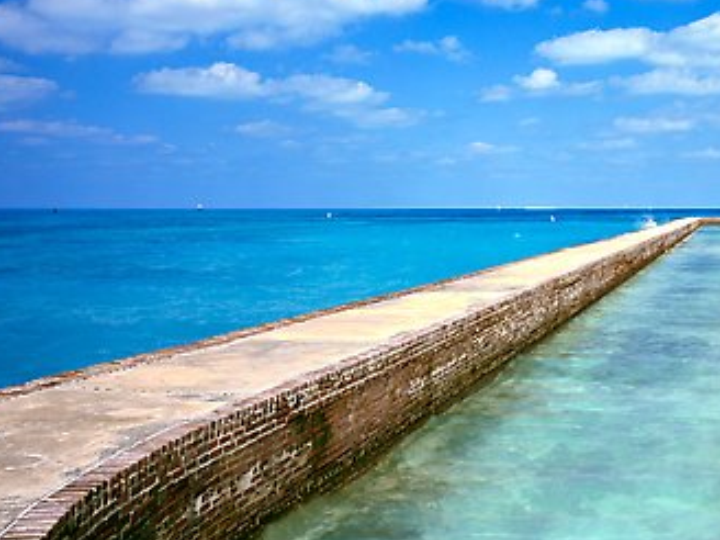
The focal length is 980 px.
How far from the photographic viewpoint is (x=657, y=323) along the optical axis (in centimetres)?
1106

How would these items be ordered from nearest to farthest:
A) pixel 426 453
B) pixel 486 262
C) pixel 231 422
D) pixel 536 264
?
pixel 231 422
pixel 426 453
pixel 536 264
pixel 486 262

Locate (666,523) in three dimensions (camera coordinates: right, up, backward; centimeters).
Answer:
(137, -115, -425)

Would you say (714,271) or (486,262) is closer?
(714,271)

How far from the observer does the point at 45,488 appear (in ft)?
11.8

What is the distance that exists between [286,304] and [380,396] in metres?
22.1

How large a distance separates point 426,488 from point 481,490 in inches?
11.4

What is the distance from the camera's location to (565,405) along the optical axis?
688cm

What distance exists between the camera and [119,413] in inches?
188

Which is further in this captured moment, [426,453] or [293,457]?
[426,453]

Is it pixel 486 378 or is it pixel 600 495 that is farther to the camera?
pixel 486 378

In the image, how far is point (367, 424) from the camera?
5.70 m

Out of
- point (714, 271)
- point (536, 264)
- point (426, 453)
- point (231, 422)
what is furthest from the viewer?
point (714, 271)

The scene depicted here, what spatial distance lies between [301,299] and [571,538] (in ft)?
82.4

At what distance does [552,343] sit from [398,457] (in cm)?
458

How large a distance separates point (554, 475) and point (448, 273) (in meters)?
34.4

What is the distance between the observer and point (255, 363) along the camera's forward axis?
6.09 meters

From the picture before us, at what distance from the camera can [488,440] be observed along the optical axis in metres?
6.01

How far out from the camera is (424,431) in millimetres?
6344

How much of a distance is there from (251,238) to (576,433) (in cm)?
7519

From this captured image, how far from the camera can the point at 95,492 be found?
134 inches

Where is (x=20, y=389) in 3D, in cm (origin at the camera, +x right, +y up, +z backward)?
(-170, -63, -568)

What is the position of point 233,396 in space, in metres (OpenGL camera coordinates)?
(-0.57, -0.61, -4.98)
